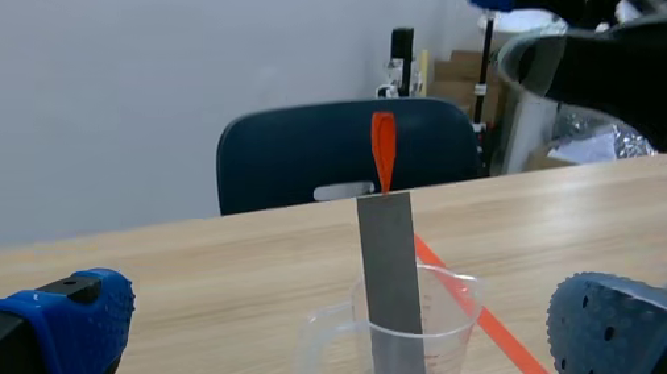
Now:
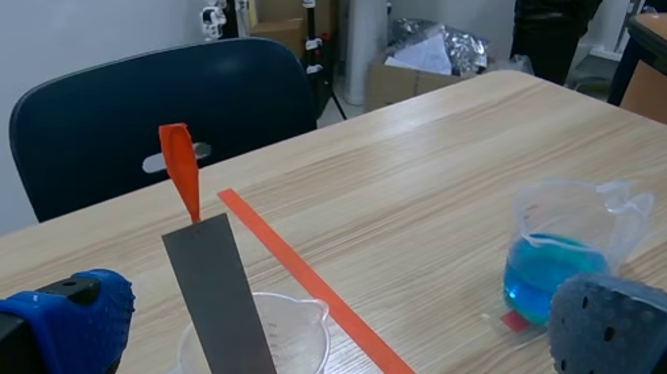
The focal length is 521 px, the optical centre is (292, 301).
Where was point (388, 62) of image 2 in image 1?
[550, 154]
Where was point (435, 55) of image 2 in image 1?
[603, 154]
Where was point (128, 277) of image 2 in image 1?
[298, 262]
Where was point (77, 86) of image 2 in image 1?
[278, 118]
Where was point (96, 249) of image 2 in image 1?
[274, 239]
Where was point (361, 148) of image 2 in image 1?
[520, 198]
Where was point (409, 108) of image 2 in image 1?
[572, 173]
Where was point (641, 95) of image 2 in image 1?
out of view
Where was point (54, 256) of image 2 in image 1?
[240, 238]
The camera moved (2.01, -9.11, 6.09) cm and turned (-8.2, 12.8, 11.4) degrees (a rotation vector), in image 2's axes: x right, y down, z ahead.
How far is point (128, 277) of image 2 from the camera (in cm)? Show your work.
In image 1: (298, 262)
Lens distortion: small
With the camera's turn undone = (298, 262) rotated by (8.2, -12.8, -11.4) degrees = (163, 195)
Disparity in y = 195 − 277 = -82 px
Pixels from centre = 195 − 301 = -106 px
Depth = (focal length × move down − pixels from centre × move ahead) / disparity = (521 × (-9.11) − (-106) × 6.09) / (-82) = (-4746.31 − (-645.54)) / (-82) = -4100.77 / (-82) = 50.0 cm
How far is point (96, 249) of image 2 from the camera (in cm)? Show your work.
In image 1: (274, 239)
Lens distortion: small
With the camera's turn undone = (274, 239) rotated by (8.2, -12.8, -11.4) degrees = (132, 175)
Disparity in y = 175 − 249 = -74 px
Pixels from centre = 175 − 301 = -126 px
Depth = (focal length × move down − pixels from centre × move ahead) / disparity = (521 × (-9.11) − (-126) × 6.09) / (-74) = (-4746.31 − (-767.34)) / (-74) = -3978.97 / (-74) = 53.8 cm
